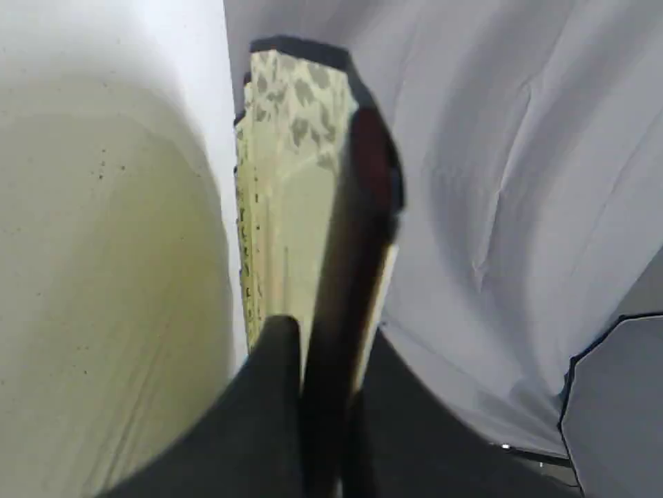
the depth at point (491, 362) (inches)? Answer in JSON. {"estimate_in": 81.2}
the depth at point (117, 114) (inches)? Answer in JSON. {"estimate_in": 9.3}
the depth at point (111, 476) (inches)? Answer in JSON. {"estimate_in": 11.5}
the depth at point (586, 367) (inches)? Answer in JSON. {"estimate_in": 88.2}
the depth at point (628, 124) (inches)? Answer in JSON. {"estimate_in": 52.9}
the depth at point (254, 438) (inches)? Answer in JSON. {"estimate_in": 3.0}
